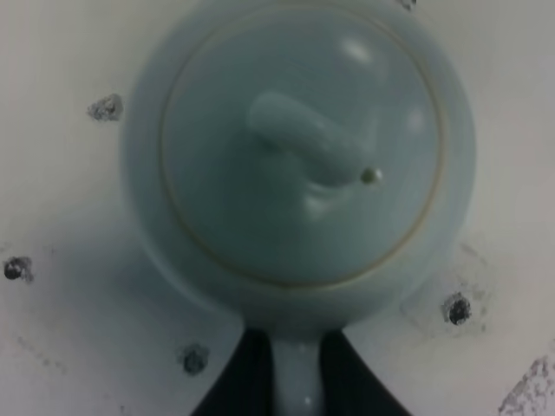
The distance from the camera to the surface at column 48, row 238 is 7.8 in.
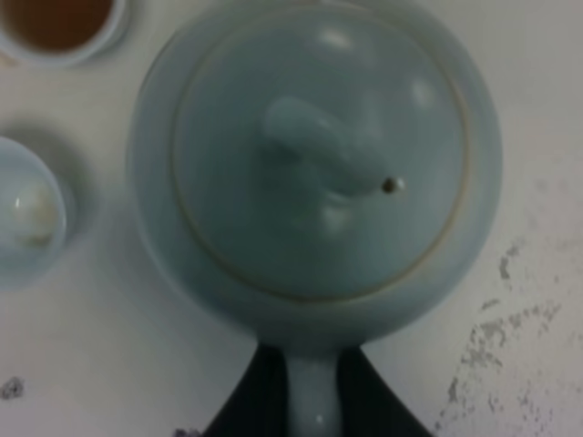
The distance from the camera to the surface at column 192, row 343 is 9.6 in.
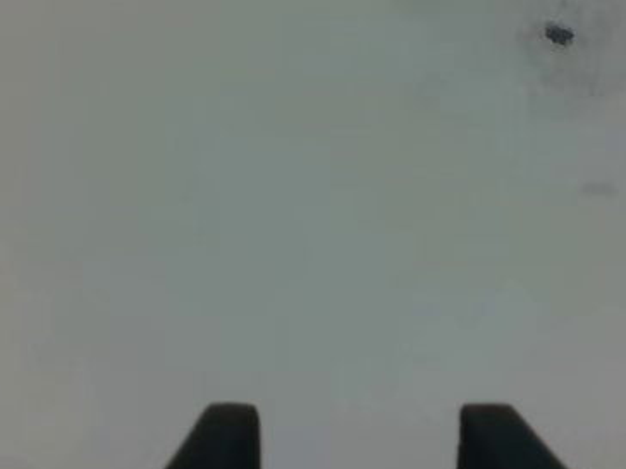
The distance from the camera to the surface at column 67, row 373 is 13.7 in.
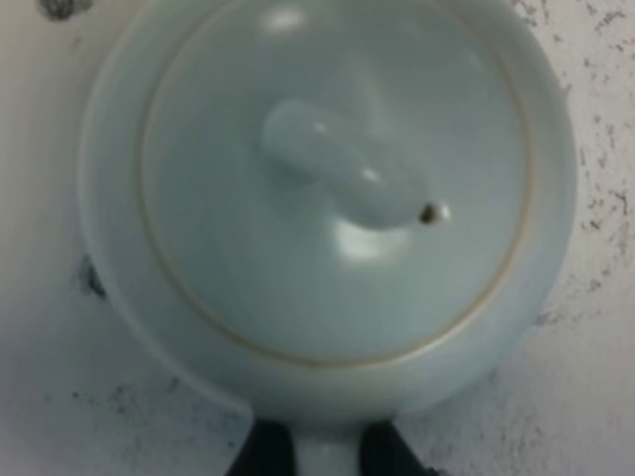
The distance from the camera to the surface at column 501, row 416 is 7.7 in.
